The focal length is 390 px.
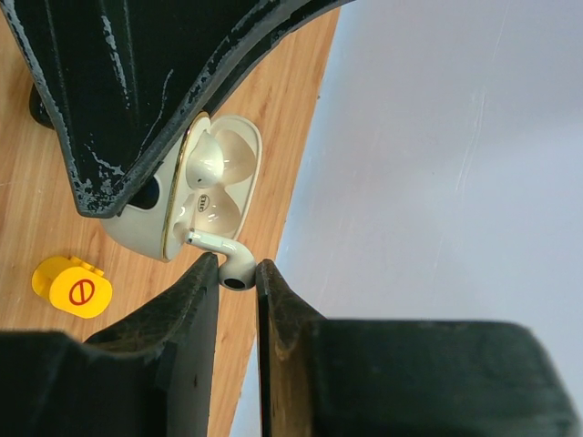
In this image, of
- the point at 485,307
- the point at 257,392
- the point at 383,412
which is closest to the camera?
the point at 383,412

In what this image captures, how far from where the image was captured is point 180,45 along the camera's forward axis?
92 millimetres

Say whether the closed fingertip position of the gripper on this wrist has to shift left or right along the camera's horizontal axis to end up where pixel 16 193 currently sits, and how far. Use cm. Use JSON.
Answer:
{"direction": "left", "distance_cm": 19.4}

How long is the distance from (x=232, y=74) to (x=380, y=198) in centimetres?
51.2

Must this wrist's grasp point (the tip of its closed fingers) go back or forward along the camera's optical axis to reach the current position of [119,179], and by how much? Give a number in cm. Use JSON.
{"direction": "back", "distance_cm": 3.9}

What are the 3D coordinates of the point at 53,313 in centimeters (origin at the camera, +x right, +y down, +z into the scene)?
(-21.7, 8.7, 33.5)

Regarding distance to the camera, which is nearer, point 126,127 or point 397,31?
point 126,127

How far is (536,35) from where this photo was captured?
542 millimetres

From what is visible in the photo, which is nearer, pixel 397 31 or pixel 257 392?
pixel 397 31

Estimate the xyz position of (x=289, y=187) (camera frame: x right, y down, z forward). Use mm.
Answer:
(-5, -51, 643)

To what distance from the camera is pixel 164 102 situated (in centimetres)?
9.8

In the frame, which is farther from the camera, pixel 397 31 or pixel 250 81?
pixel 397 31

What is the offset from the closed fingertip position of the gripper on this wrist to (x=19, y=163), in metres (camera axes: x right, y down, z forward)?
(-0.190, -0.060, 0.134)

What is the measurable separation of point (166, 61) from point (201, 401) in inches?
3.30

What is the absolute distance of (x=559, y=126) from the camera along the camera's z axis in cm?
52.2

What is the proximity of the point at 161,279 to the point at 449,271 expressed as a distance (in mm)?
386

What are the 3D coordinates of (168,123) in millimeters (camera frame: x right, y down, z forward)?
(-32, -25, 99)

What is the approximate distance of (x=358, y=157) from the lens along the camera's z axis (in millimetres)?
636

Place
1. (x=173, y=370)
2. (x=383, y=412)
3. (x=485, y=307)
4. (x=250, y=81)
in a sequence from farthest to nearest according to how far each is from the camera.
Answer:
(x=485, y=307) > (x=250, y=81) > (x=173, y=370) > (x=383, y=412)

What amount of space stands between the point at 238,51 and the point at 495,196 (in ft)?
1.76

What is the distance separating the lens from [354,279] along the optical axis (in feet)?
2.03

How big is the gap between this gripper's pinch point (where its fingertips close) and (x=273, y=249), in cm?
50.4

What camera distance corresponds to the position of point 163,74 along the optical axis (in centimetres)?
9.5

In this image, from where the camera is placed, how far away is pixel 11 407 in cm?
2.8

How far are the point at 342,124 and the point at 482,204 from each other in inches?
9.54

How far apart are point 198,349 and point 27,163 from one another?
0.933 ft

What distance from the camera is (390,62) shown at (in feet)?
2.06
